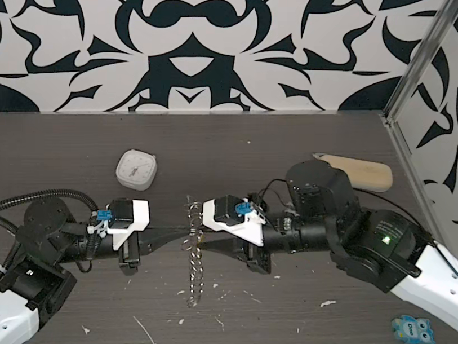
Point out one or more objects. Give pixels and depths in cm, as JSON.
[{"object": "blue owl toy", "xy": [419, 333], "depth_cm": 83.3}, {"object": "white square timer", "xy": [136, 169], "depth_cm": 106.8}]
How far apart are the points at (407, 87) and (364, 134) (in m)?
0.17
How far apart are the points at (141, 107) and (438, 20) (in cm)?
78.8
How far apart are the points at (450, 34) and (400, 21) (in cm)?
11.8
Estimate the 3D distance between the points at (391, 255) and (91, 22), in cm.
85.6
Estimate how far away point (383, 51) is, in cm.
112.3
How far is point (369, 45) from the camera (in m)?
1.11
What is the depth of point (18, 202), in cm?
45.5
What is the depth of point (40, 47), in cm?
110.4
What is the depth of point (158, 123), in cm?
124.4
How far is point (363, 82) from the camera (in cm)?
120.6
